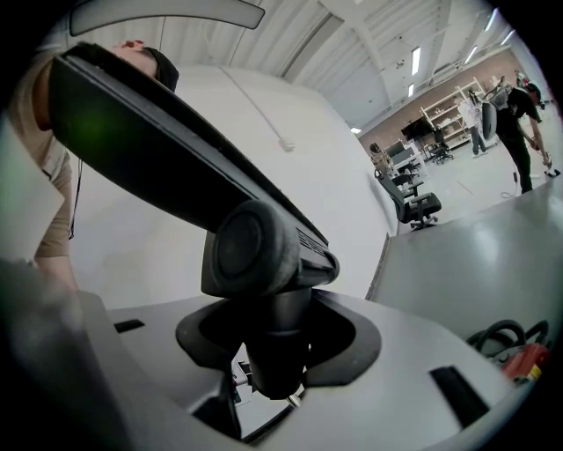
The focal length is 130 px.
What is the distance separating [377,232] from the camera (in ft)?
4.183

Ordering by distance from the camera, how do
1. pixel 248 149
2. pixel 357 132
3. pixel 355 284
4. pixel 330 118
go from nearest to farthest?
pixel 248 149, pixel 355 284, pixel 330 118, pixel 357 132

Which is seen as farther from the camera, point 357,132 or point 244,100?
point 357,132

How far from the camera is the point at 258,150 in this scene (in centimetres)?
73.3

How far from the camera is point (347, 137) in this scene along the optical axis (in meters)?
1.633

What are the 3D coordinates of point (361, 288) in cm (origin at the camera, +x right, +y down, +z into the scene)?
(62.5, 51.7, 89.7)

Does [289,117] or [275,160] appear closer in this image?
[275,160]

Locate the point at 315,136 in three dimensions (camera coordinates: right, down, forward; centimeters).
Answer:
(32.5, -84.5, 114.1)

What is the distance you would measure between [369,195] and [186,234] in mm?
1762

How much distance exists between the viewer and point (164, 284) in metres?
0.349

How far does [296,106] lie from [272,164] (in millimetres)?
1041

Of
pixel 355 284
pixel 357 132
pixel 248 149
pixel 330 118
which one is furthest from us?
pixel 357 132

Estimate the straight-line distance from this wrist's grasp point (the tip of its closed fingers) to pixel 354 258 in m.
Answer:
1.028

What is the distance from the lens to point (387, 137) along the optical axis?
3727 millimetres

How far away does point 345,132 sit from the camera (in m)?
1.684

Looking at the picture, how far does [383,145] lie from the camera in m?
3.974

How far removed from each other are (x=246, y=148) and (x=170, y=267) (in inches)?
27.26

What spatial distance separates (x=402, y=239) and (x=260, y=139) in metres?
1.801

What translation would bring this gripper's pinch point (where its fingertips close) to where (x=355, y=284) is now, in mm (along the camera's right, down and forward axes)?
(567, 411, 775)

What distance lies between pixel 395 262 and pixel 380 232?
377mm

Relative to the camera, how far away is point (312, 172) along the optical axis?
943 mm

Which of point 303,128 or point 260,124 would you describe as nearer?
point 260,124

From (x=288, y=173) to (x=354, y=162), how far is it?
1182 mm

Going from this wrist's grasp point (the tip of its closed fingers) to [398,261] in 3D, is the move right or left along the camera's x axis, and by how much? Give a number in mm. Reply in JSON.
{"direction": "right", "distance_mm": 1195}

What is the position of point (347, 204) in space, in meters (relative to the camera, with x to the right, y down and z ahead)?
(0.559, -0.155, 1.070)

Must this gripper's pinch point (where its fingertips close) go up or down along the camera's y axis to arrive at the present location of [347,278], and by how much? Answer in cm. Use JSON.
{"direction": "down", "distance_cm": 34.1}

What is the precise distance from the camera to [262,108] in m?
0.872
